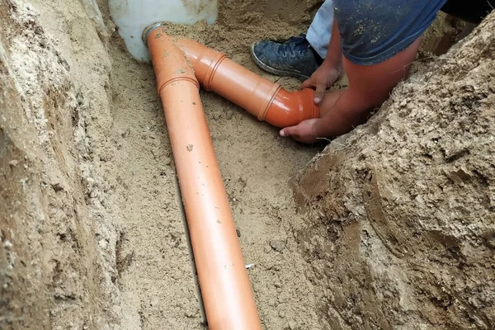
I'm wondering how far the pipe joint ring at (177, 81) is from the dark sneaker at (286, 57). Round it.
0.4 metres.
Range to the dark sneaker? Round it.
2.0 metres.
